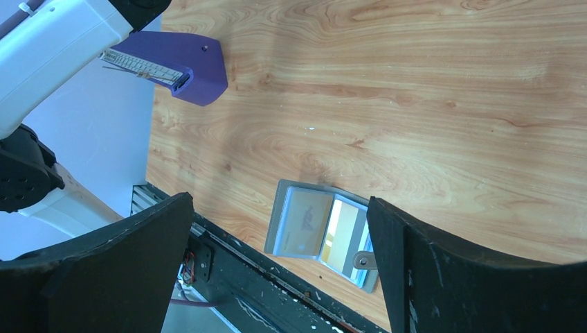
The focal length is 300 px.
So how far away from us is the point at (316, 171) in this picture? 408 mm
quick q: the point at (315, 62) under 900 mm from the cam? yes
Need the farther of the point at (291, 61) and the point at (86, 254) from the camera. the point at (291, 61)
How far back from the lens is the point at (243, 253)? 522 mm
Give me the range from the camera to the point at (466, 116). 287 mm
Estimate how far from the lens the point at (569, 83) is. 239 mm
Between the point at (291, 61) and the point at (466, 116), what's the distance? 251 mm
